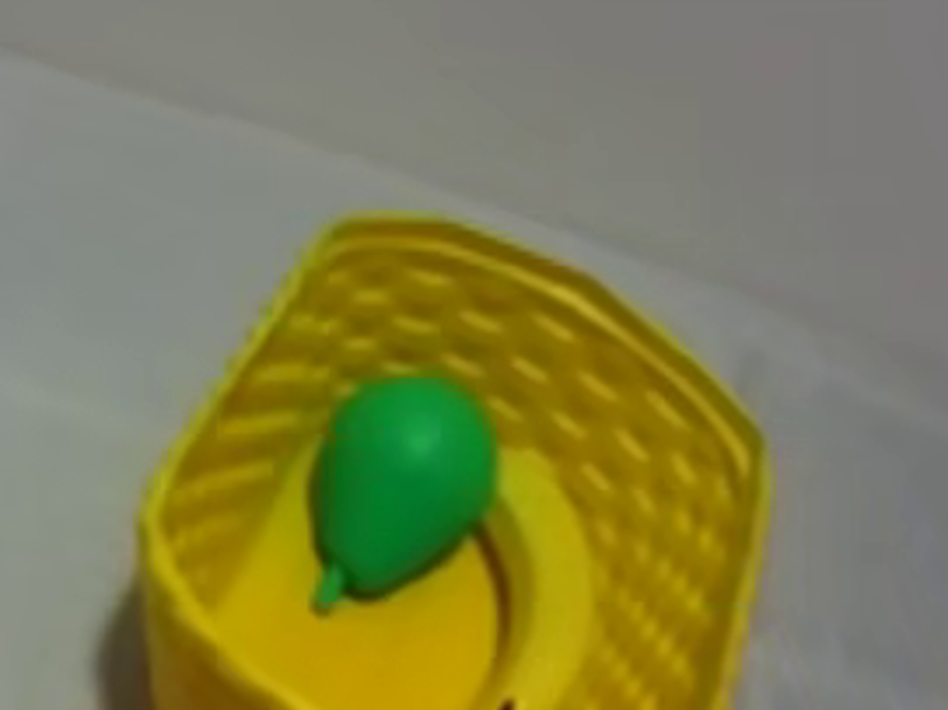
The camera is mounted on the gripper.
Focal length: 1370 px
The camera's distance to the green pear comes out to 46.7 cm.
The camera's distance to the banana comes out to 48.1 cm.
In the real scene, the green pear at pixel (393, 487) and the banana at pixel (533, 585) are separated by 6.4 cm, point to point.
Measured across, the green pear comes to 6.4 cm.
